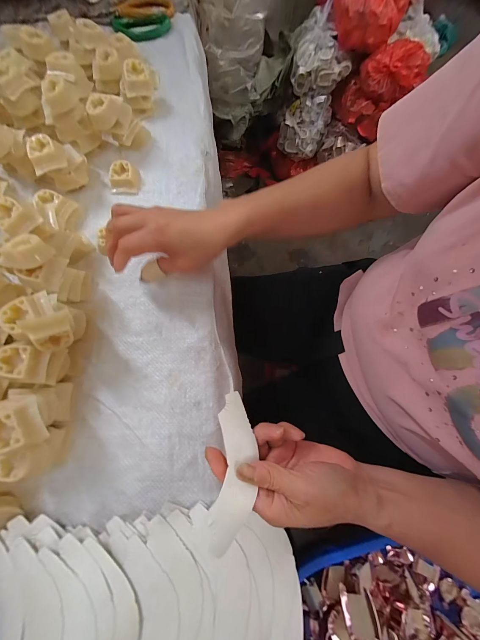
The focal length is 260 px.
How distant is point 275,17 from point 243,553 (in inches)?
57.16

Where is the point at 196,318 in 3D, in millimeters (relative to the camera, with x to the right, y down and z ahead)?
(-52, -2, 306)

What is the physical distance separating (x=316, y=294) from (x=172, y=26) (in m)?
0.501

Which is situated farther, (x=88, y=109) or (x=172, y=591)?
(x=88, y=109)

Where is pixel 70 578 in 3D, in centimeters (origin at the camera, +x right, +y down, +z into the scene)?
(-14.8, 22.6, 22.3)

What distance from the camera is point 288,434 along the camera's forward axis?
23.1 cm

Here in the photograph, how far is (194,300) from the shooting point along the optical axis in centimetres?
31.1

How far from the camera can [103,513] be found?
256 millimetres

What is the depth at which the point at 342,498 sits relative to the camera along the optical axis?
7.79 inches

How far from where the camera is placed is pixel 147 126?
1.241 ft

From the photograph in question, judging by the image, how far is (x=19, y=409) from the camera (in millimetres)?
220

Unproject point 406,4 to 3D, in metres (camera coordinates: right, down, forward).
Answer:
(0.536, -1.015, 0.821)

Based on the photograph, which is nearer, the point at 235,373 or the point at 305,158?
the point at 235,373

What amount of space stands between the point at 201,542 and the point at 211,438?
87 millimetres

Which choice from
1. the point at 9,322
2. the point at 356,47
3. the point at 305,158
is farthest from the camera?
the point at 305,158

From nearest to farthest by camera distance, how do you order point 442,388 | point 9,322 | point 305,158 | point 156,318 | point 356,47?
1. point 442,388
2. point 9,322
3. point 156,318
4. point 356,47
5. point 305,158

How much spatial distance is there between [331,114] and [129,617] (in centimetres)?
141.2

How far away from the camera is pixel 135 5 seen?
0.432 metres

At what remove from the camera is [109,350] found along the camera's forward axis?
30.2cm

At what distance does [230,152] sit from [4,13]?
77.5 cm

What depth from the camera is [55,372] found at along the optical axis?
0.273 meters

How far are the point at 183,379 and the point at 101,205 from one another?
0.880ft

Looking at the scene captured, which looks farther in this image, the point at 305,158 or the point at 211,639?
the point at 305,158
